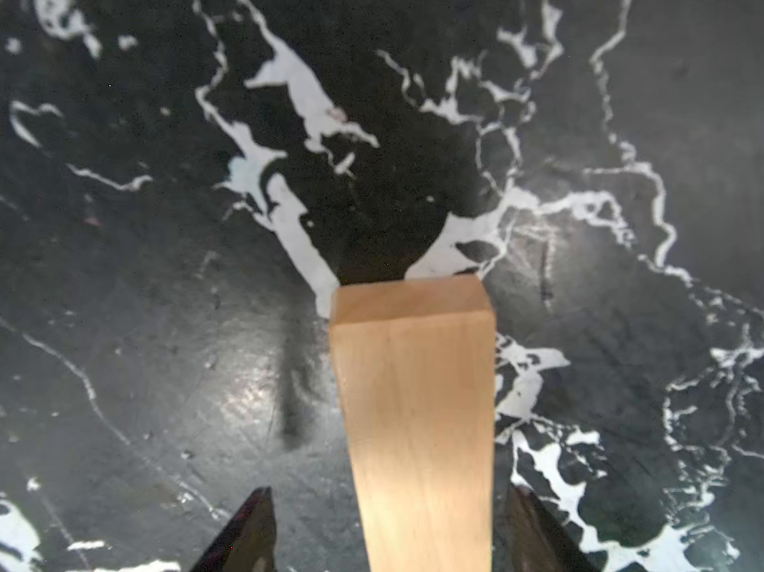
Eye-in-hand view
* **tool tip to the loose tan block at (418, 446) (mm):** 20
